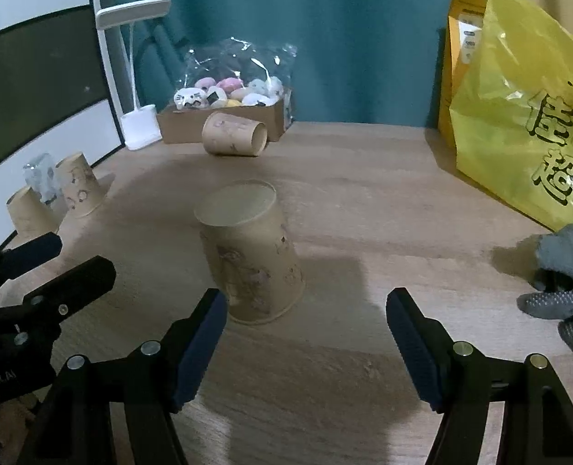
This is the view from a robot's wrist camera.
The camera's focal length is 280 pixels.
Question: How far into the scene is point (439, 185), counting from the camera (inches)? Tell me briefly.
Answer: From the lens, point (439, 185) is about 11.8 inches away.

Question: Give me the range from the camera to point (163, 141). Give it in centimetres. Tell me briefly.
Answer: From where the picture was taken, point (163, 141) is about 52.5 centimetres away.

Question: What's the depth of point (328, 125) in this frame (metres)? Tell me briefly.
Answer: The distance from the camera to point (328, 125) is 0.497 metres.

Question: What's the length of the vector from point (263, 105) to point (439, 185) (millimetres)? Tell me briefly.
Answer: The distance from point (263, 105) to point (439, 185) is 316 millimetres.

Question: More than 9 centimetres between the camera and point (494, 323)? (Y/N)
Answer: Y.

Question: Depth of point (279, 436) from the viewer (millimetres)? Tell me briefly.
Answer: Seen from the camera, point (279, 436) lies at a depth of 131 millimetres.

